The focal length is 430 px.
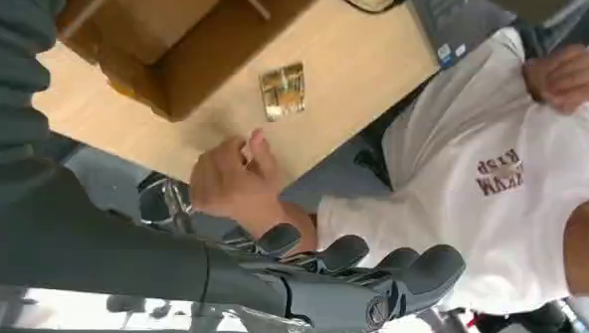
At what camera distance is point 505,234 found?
0.650m

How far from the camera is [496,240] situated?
25.71 inches

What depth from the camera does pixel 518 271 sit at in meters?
0.640

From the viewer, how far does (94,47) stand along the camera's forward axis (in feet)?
0.943

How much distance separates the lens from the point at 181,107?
0.309 m

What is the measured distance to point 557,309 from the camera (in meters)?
1.591

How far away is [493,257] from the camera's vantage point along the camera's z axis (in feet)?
2.138
